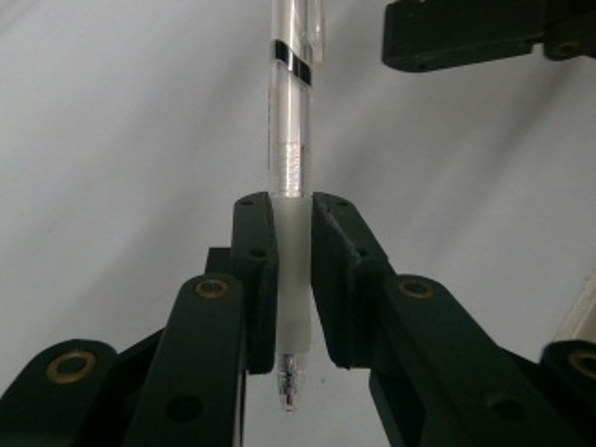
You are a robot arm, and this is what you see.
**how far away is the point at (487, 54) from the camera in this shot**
12.2 centimetres

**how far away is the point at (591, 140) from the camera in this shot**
20.8 centimetres

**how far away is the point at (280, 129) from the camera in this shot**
10.0 centimetres

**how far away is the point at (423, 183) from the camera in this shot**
18.4 centimetres

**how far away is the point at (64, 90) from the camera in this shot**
15.5 centimetres

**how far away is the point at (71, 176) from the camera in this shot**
15.1 centimetres

